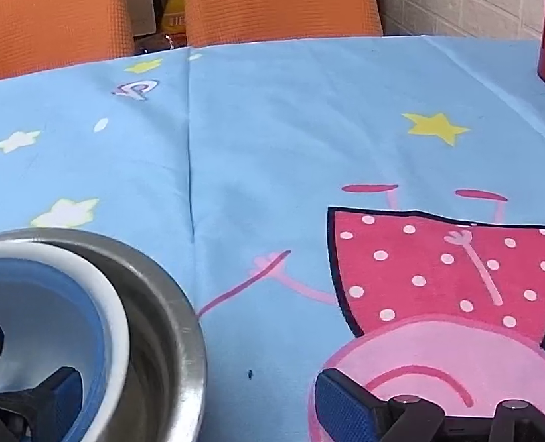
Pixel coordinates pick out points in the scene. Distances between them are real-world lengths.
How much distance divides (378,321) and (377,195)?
8.8 centimetres

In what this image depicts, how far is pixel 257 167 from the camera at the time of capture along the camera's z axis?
0.286 m

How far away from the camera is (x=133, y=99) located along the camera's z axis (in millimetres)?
379

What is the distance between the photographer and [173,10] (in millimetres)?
1132

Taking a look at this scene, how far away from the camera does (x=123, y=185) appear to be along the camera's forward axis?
275mm

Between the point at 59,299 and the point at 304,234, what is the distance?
12.5 centimetres

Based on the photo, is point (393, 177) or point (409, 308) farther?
point (393, 177)

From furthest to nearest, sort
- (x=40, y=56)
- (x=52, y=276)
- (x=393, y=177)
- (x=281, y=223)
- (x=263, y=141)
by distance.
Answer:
(x=40, y=56) → (x=263, y=141) → (x=393, y=177) → (x=281, y=223) → (x=52, y=276)

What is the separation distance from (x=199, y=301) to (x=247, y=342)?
0.098 feet

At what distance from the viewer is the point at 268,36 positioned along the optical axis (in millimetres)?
876

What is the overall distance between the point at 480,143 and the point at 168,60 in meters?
0.299

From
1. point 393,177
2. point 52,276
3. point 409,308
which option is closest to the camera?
point 52,276

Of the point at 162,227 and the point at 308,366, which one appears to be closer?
the point at 308,366

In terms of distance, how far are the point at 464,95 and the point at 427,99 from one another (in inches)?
1.41

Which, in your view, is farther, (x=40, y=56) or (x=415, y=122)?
(x=40, y=56)

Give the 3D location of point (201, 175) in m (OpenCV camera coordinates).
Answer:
(-0.040, -0.026, 0.281)

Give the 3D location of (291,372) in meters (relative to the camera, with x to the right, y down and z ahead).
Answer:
(0.008, 0.053, 0.171)

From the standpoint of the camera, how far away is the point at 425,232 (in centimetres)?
23.3

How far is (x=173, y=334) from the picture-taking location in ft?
0.391

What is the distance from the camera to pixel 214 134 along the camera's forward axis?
32.3 cm

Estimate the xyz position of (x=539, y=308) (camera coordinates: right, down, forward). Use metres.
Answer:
(0.117, 0.035, 0.191)

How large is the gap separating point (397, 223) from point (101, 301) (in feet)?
0.527

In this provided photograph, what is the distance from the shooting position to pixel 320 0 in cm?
86.5
